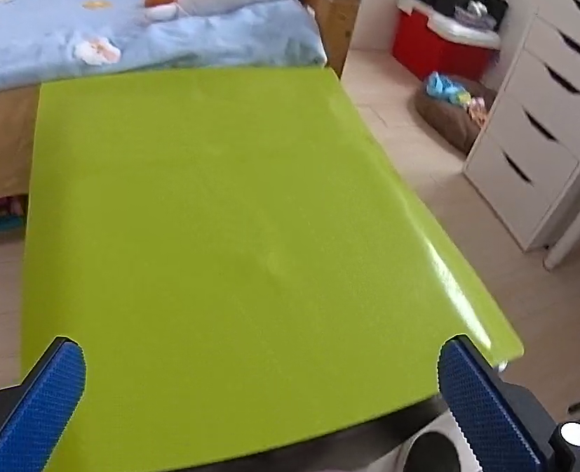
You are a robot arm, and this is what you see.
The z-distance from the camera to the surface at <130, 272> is 37.5 cm.
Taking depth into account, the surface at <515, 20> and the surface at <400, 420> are 180.0 cm apart.
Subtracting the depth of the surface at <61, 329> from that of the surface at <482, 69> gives 137.6 cm.
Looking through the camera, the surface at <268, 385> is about 33.0 cm away.
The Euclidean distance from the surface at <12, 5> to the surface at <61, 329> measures 88.9 cm.
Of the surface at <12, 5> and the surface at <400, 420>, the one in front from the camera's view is the surface at <400, 420>.
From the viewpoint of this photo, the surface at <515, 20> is 151.3 cm away.
